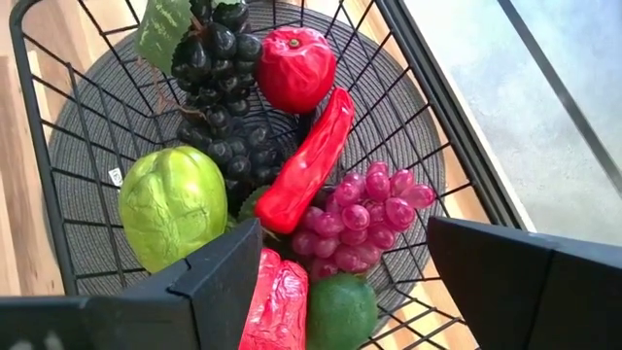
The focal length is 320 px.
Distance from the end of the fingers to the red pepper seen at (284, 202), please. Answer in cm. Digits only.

11.2

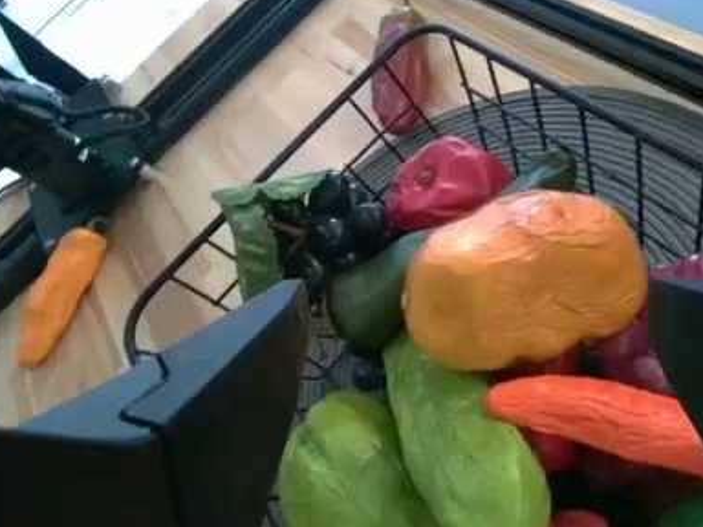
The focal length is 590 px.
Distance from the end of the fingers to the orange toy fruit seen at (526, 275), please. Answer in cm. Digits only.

9.5

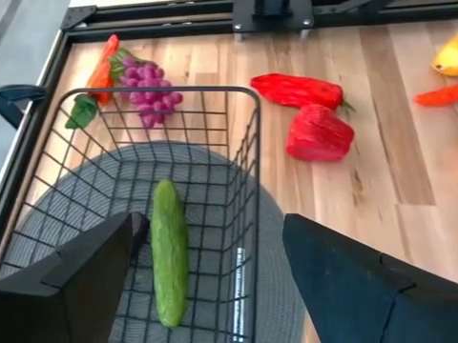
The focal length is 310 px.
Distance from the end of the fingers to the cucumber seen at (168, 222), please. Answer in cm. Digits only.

24.0

